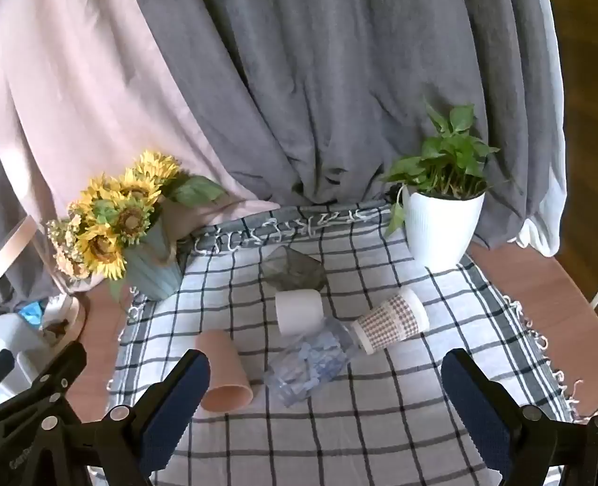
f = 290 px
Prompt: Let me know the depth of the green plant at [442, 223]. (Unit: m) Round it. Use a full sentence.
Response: The depth of the green plant at [442, 223] is 0.41 meters.

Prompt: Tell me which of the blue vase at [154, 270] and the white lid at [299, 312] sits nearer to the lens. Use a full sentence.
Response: Of the two, the blue vase at [154, 270] and the white lid at [299, 312], the one nearest the camera is the white lid.

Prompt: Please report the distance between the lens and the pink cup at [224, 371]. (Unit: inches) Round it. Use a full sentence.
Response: The camera sees the pink cup at [224, 371] at a depth of 13 inches.

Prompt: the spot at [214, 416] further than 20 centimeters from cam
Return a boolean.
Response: True

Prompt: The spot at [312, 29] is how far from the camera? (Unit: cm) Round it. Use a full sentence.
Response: The camera sees the spot at [312, 29] at a depth of 40 centimeters.

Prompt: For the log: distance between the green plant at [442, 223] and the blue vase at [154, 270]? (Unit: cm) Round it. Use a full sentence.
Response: Measured in 3D, the distance from the green plant at [442, 223] to the blue vase at [154, 270] is 53 centimeters.

